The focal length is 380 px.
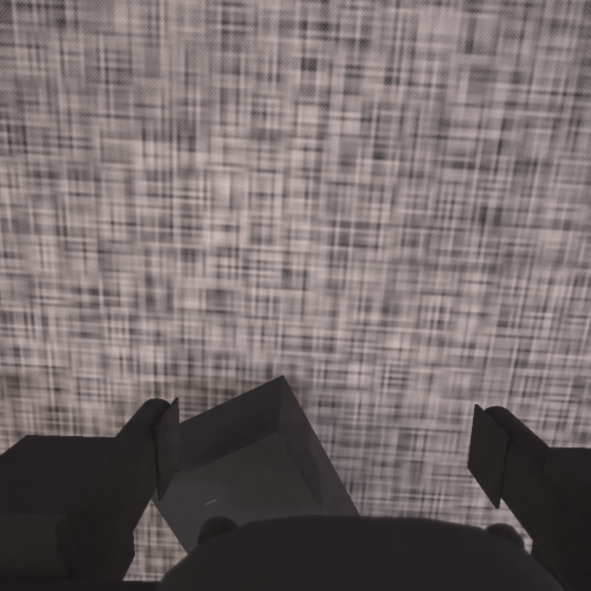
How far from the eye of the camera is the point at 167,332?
0.443 feet

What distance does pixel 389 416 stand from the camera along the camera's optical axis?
14.1 cm

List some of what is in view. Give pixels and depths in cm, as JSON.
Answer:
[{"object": "block", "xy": [250, 465], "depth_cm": 10.5}]

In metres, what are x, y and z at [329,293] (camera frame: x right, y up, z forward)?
(0.012, 0.001, 0.132)

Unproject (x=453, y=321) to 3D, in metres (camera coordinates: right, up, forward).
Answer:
(0.055, -0.009, 0.133)

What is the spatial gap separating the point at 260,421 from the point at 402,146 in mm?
96

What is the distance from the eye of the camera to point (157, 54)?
0.116m

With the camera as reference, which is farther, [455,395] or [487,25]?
[455,395]

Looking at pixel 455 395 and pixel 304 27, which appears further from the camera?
pixel 455 395

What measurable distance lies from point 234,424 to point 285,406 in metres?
0.016

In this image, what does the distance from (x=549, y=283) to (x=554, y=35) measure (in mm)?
76

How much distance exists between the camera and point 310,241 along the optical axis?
0.419ft

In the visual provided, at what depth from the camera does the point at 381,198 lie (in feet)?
0.409

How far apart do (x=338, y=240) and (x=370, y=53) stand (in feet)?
0.186

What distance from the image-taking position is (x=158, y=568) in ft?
0.512

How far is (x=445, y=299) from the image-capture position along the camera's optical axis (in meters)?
0.132

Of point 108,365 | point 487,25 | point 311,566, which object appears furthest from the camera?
point 108,365

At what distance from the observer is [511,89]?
118 millimetres
